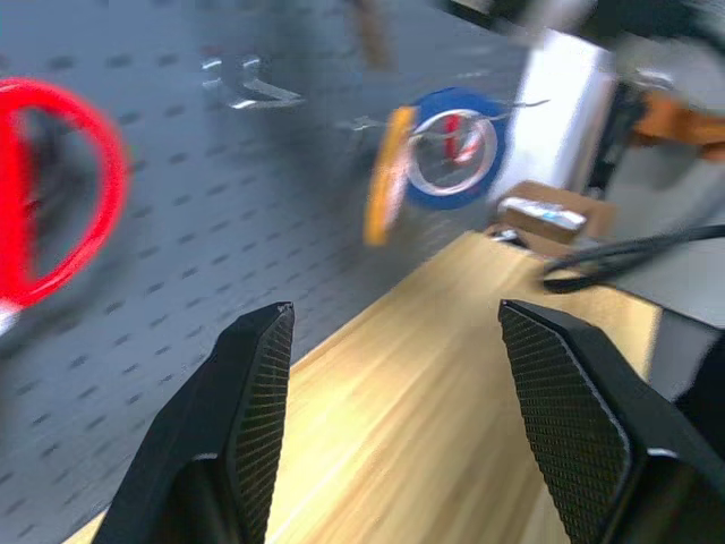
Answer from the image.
Q: Is the point at (x=259, y=219) located more distant from the camera compared to the point at (x=148, y=461)?
A: Yes B: No
A: A
Q: Work out how much farther the point at (x=364, y=431) lies from the camera than the point at (x=139, y=235) does.
A: 0.062 metres B: 0.127 metres
A: B
Q: I wonder if the point at (x=189, y=48) is further away from the camera than the point at (x=139, y=401).
A: No B: Yes
A: A
Q: How far is it from the point at (x=139, y=401) over to the point at (x=364, y=431)?
A: 0.169 metres B: 0.105 metres
A: A
